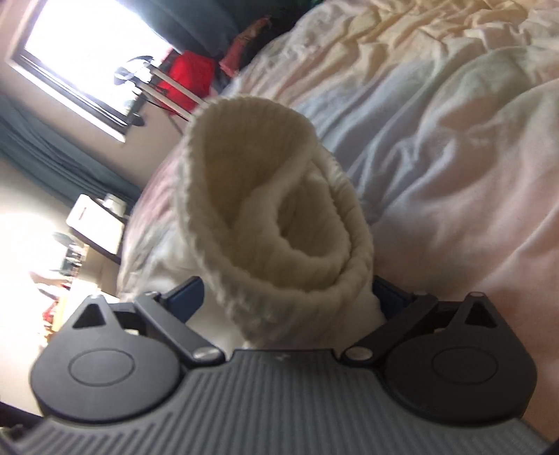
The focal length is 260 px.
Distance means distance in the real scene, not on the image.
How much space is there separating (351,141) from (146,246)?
507 millimetres

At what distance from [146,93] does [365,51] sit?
116.6 cm

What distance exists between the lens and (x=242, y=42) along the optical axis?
1.178 m

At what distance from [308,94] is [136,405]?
1.274 feet

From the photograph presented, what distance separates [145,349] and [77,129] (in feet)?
7.800

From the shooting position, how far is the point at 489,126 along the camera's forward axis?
139 millimetres

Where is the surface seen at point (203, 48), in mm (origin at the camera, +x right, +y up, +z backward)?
(-498, 1043, -1302)

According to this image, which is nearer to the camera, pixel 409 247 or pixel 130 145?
pixel 409 247

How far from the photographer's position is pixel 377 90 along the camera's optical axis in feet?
0.809

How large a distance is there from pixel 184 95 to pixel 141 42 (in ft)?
2.457

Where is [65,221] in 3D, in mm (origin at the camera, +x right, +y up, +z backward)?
(-1995, -26, -1751)

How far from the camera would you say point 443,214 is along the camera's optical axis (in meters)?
0.145

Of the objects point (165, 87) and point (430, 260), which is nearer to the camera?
point (430, 260)

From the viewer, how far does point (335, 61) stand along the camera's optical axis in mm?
344

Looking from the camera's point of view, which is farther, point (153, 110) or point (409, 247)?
point (153, 110)

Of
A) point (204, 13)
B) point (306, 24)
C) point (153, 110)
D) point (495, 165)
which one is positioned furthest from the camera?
point (153, 110)

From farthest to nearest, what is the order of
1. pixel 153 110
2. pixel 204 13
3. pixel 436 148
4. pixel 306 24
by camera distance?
pixel 153 110 > pixel 204 13 > pixel 306 24 > pixel 436 148

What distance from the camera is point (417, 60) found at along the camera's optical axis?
223 mm

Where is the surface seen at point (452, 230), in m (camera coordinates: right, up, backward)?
(0.103, -0.007, -0.136)

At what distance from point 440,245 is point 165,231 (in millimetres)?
495

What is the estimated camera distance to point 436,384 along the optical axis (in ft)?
0.138

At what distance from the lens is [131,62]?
0.979m

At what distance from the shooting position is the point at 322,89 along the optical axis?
32.9cm
